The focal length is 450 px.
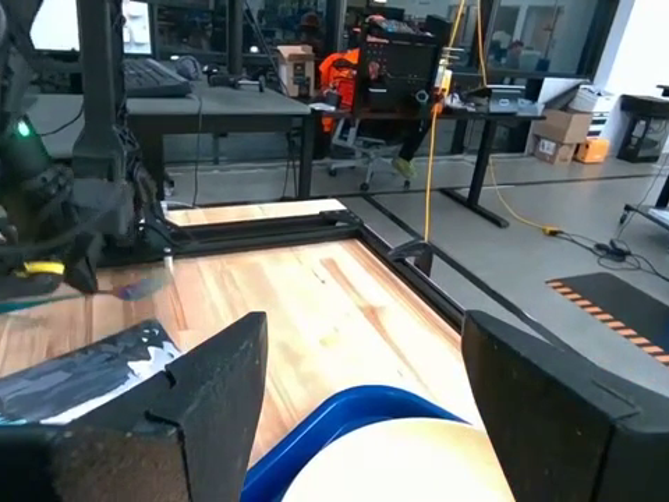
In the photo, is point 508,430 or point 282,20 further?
point 282,20

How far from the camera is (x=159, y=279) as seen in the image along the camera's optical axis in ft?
2.001

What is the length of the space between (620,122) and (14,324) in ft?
20.072

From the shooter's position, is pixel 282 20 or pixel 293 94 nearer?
pixel 293 94

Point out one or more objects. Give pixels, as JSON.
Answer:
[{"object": "fork", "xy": [9, 306]}]

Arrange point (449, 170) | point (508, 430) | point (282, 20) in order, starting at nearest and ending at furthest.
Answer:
point (508, 430), point (282, 20), point (449, 170)

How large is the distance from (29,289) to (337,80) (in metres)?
2.447

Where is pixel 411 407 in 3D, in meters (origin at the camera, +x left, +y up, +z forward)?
(-0.072, -0.147, 0.421)

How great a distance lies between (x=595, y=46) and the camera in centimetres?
497.1

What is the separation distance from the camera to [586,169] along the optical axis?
5000mm

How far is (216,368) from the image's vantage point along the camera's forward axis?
0.237ft

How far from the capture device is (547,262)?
9.084ft

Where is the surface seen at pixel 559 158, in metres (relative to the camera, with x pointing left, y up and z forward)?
(-2.555, 1.053, 5.118)

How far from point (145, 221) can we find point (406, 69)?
207.9 centimetres

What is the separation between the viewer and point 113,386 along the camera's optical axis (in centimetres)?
42.2

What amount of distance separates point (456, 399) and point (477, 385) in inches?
15.58

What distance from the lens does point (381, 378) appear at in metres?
0.478

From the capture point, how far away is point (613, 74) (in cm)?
493.9
